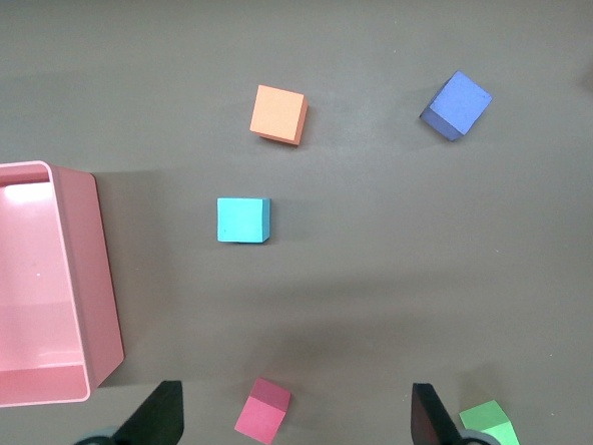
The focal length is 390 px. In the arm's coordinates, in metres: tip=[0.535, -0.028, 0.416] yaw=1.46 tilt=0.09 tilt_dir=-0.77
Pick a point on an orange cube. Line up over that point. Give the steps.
Orange cube: at (278, 109)
Spot straight below the gripper: (331, 242)
Error right in the image ≈ -0.063 m
Error up in the image ≈ 0.183 m
Image right, in the arm's axes = (cos(yaw), sin(yaw)) = (cos(1.46), sin(1.46)) = (0.111, 0.994)
Image up, in the arm's axes = (-sin(yaw), cos(yaw)) = (-0.994, 0.111)
Move = error right * image right + error up * image up = -0.063 * (0.111, 0.994) + 0.183 * (-0.994, 0.111) = (-0.189, -0.042) m
New position = tip + move = (0.535, -0.028) + (-0.189, -0.042) = (0.346, -0.070) m
Distance to move = sqrt((-0.189)^2 + (-0.042)^2) = 0.194 m
Lined up to begin with (within 0.02 m)? 0.194 >= 0.02, so no
